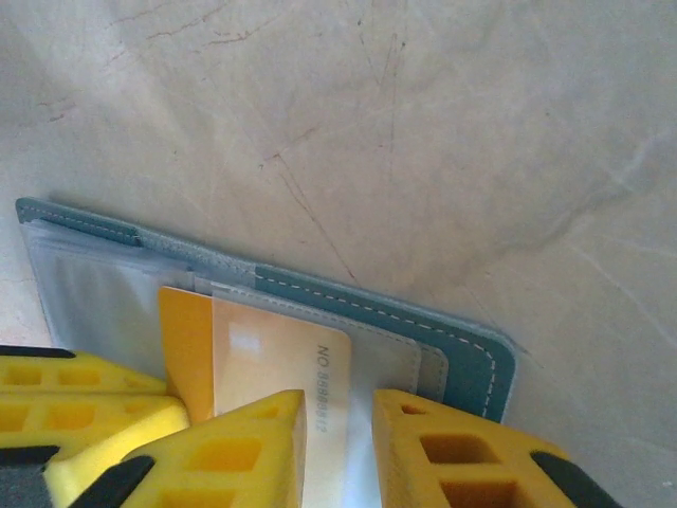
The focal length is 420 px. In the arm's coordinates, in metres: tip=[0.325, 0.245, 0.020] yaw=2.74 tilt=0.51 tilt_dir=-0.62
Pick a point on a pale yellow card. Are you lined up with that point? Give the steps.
Pale yellow card: at (269, 354)
Where the gripper would land: (348, 401)
Error right in the picture ≈ -0.021 m
Error up in the picture ≈ 0.008 m
Picture right, in the arm's axes = (cos(yaw), sin(yaw)) = (cos(2.74), sin(2.74)) = (-0.920, 0.391)
Picture up, in the arm's axes = (-sin(yaw), cos(yaw)) = (-0.391, -0.920)
Move = error right × picture right + error up × picture up = -0.021 × (-0.920, 0.391) + 0.008 × (-0.391, -0.920) = (0.016, -0.016) m
Target = tip + move = (0.325, 0.245) + (0.016, -0.016) = (0.341, 0.229) m
Length of the move = √(0.016² + (-0.016)²) = 0.023 m
Lined up (within 0.02 m)? 0.023 ≥ 0.02, so no
